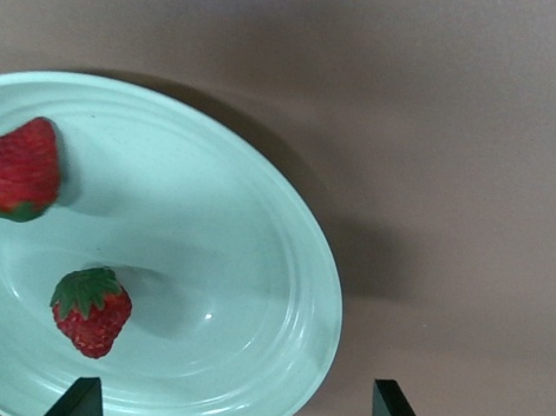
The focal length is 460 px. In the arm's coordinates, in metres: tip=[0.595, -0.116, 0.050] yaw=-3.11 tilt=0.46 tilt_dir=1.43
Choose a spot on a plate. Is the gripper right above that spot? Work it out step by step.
Plate: pixel (215, 246)
Spot straight below the gripper: (253, 294)
Error right in the picture ≈ -0.015 m
Error up in the picture ≈ 0.024 m
Picture right, in the arm's axes = (cos(yaw), sin(yaw)) = (cos(-3.11), sin(-3.11)) = (-1.000, -0.032)
Picture up, in the arm's axes = (-sin(yaw), cos(yaw)) = (0.032, -1.000)
Move = error right · picture right + error up · picture up = -0.015 · (-1.000, -0.032) + 0.024 · (0.032, -1.000) = (0.016, -0.024) m
Target = tip + move = (0.595, -0.116) + (0.016, -0.024) = (0.611, -0.140) m
Distance to move = √(0.016² + (-0.024)²) = 0.029 m
Lined up (within 0.02 m)? 0.029 ≥ 0.02, so no
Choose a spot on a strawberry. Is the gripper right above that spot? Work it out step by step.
Strawberry: pixel (13, 170)
Spot straight below the gripper: (253, 294)
Error right in the picture ≈ -0.085 m
Error up in the picture ≈ 0.068 m
Picture right, in the arm's axes = (cos(yaw), sin(yaw)) = (cos(-3.11), sin(-3.11)) = (-1.000, -0.032)
Picture up, in the arm's axes = (-sin(yaw), cos(yaw)) = (0.032, -1.000)
Move = error right · picture right + error up · picture up = -0.085 · (-1.000, -0.032) + 0.068 · (0.032, -1.000) = (0.087, -0.065) m
Target = tip + move = (0.595, -0.116) + (0.087, -0.065) = (0.682, -0.181) m
Distance to move = √(0.087² + (-0.065)²) = 0.109 m
Lined up (within 0.02 m)? 0.109 ≥ 0.02, so no
